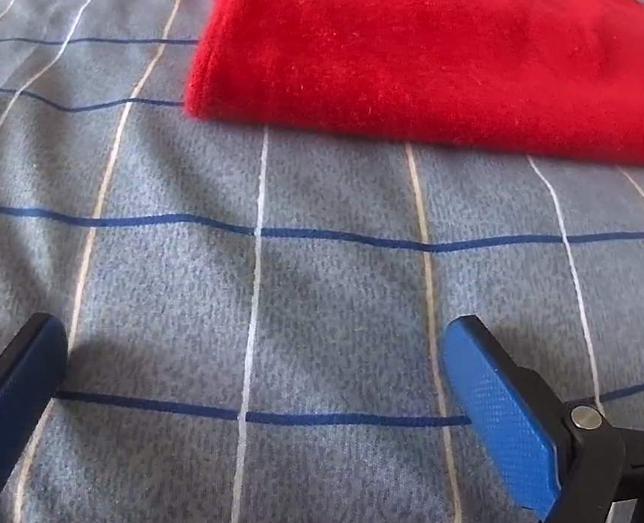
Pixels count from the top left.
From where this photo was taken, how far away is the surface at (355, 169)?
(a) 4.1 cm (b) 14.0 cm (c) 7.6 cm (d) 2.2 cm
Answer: (b)
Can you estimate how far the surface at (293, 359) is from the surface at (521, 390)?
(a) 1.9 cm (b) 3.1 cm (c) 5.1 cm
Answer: (c)
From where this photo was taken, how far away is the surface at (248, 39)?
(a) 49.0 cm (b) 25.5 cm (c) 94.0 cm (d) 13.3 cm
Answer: (d)
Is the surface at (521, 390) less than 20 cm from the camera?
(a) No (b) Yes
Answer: (b)
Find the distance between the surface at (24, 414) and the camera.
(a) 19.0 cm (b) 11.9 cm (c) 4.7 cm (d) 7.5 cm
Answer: (d)
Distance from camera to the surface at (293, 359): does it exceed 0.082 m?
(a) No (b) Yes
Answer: (b)
